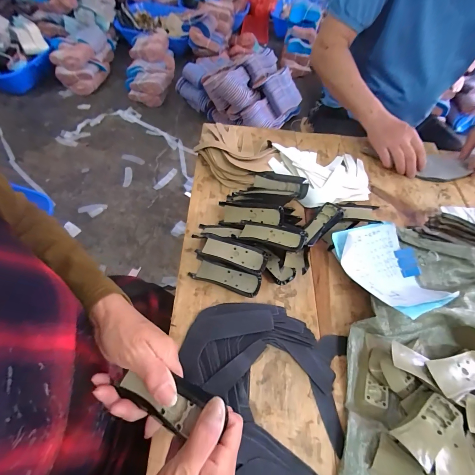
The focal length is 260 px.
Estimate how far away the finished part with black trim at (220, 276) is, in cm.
42.9
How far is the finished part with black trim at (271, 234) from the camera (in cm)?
43.4
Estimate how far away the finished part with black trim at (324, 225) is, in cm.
47.9
